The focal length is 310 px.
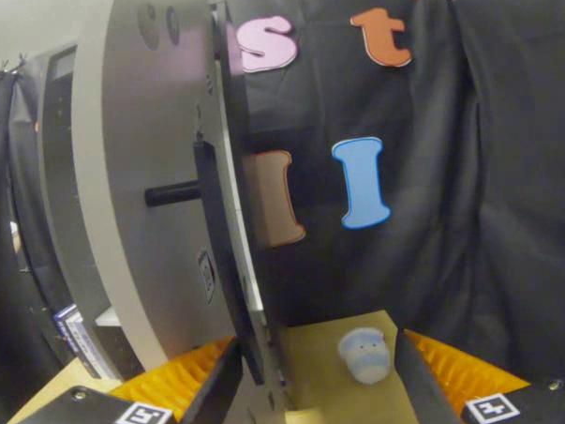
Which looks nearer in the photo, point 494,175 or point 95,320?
point 95,320

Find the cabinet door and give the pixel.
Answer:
(132, 180)

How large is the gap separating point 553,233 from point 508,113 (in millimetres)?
422

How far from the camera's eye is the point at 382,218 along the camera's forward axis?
860 mm

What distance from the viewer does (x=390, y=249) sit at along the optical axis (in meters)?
0.874

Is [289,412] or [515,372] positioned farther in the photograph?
[515,372]

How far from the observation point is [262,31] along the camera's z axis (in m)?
0.758

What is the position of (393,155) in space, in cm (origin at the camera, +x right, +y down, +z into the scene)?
(31.3, -19.0, 82.8)

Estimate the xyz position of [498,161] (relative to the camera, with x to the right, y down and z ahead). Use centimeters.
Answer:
(64.9, -18.4, 75.9)

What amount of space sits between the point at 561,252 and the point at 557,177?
0.237 meters

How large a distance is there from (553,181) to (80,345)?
55.76 inches

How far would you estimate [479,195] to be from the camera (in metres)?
0.843

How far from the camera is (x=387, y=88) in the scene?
79.0 cm

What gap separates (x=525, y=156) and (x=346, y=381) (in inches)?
33.33

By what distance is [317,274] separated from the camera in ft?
2.943

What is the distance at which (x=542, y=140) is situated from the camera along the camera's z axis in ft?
1.920

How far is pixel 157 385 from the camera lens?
96 millimetres

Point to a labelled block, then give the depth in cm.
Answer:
[81,340], 65.7 cm

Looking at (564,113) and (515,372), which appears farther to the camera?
(515,372)
